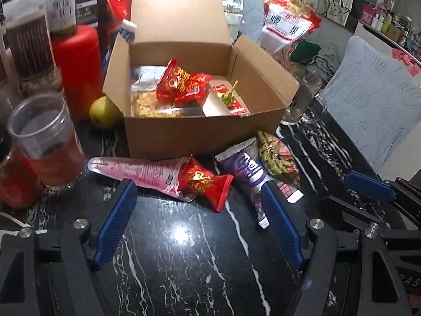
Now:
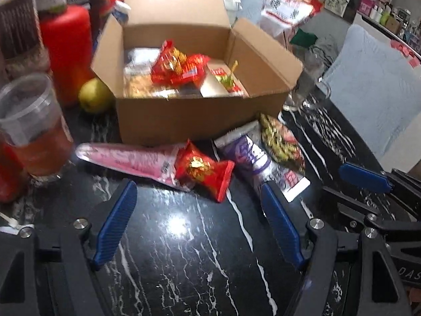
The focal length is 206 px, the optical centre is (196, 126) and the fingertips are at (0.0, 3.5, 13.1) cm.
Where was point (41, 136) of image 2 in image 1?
[55, 150]
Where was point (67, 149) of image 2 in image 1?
[79, 162]
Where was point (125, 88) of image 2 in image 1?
[132, 105]
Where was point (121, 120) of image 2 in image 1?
[130, 136]
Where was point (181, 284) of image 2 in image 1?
[182, 285]
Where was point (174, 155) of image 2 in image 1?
[178, 168]
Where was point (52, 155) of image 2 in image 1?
[65, 167]
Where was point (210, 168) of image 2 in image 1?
[210, 181]
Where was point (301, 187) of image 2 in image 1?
[294, 199]
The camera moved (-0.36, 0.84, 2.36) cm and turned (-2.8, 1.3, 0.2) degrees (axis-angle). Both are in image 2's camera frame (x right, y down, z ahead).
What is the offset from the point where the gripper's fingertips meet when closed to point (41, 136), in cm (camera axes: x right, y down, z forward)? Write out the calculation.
Same point in image 1: (55, 150)
Lens distortion: too large to triangulate
Depth by eye ≈ 16.7 cm
Right of the camera ≈ -15.9 cm
Down from the camera ≈ 1.0 cm
Offset = (right, down, depth) - fingertips = (-15.9, 1.0, 16.7) - (0.0, 3.5, 13.1) = (-15.9, -2.5, 3.6) cm
Would the fingertips close on that exact spot? no
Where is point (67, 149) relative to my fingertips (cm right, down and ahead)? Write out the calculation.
Same point in image 1: (79, 162)
Lens distortion: too large to triangulate
Depth by eye ≈ 21.6 cm
Right of the camera ≈ -15.7 cm
Down from the camera ≈ 2.8 cm
Offset = (right, down, depth) - fingertips = (-15.7, 2.8, 21.6) - (0.0, 3.5, 13.1) = (-15.7, -0.7, 8.5) cm
Would the fingertips close on that exact spot? no
